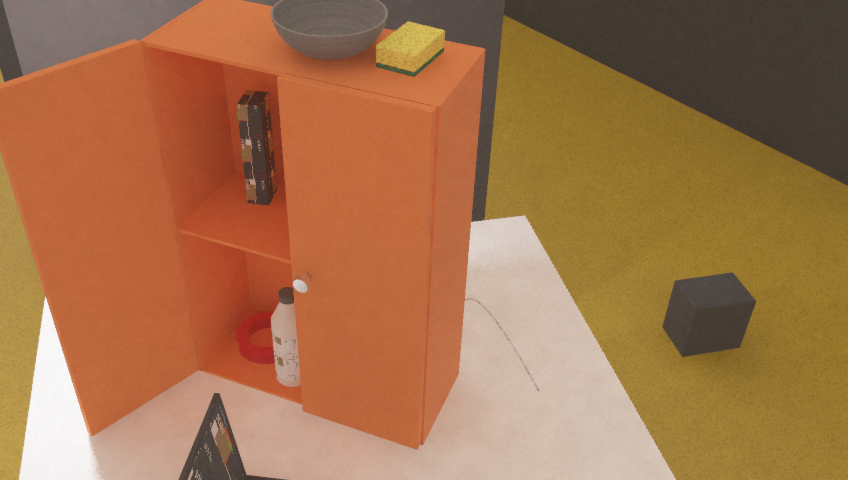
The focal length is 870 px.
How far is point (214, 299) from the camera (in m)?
1.533
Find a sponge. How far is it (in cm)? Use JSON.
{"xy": [410, 49], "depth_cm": 110.5}
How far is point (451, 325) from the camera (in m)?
1.414
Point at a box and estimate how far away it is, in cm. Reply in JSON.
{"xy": [257, 146], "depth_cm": 134.8}
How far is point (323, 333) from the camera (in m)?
1.348
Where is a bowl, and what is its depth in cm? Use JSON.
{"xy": [329, 24], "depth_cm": 120.2}
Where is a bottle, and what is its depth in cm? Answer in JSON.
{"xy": [285, 339], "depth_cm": 145.4}
